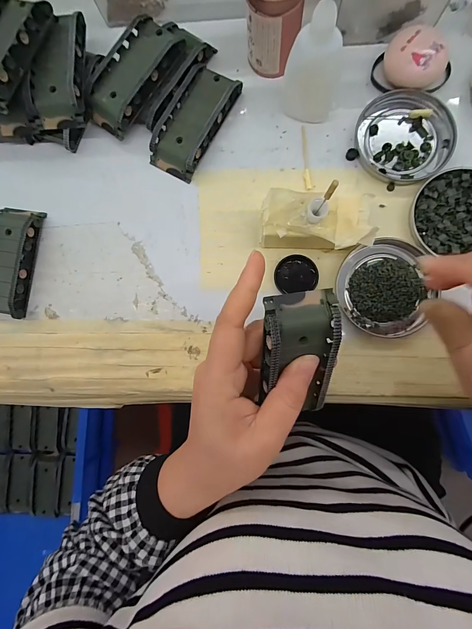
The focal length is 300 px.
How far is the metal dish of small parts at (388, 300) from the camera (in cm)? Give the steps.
Endpoints: (335, 293), (439, 293)
True span ≈ 8.5 cm
Span in pixels = 439 - 335 = 104 px
Distance = focal length × true span / span in pixels = 300 × 8.5 / 104 = 24.5 cm
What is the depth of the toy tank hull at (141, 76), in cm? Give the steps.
Endpoints: (161, 26), (93, 121)
True span ≈ 10.3 cm
Span in pixels = √((161 - 93)² + (121 - 26)²) = 117 px
Distance = focal length × true span / span in pixels = 300 × 10.3 / 117 = 26.4 cm
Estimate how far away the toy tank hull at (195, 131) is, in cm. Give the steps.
Endpoints: (218, 73), (162, 171)
True span ≈ 9.9 cm
Span in pixels = √((218 - 162)² + (171 - 73)²) = 113 px
Distance = focal length × true span / span in pixels = 300 × 9.9 / 113 = 26.3 cm
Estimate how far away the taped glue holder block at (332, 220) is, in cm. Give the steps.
Endpoints: (261, 223), (375, 227)
True span ≈ 9.1 cm
Span in pixels = √((375 - 261)² + (227 - 223)²) = 114 px
Distance = focal length × true span / span in pixels = 300 × 9.1 / 114 = 23.9 cm
